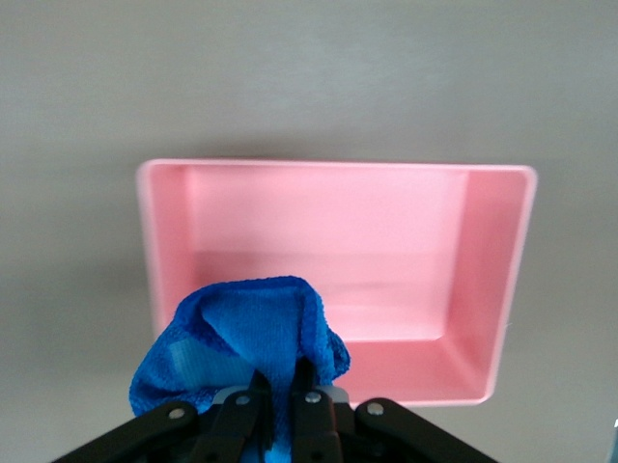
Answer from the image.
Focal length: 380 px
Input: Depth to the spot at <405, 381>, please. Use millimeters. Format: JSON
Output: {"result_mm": 398}
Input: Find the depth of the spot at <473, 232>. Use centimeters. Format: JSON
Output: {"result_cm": 38.8}
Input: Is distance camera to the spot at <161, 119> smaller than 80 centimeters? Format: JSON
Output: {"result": true}
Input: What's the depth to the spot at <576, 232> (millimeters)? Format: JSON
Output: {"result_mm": 430}
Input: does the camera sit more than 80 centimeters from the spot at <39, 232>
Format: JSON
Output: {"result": false}
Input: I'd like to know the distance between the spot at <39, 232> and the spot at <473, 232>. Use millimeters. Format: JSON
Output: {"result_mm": 458}
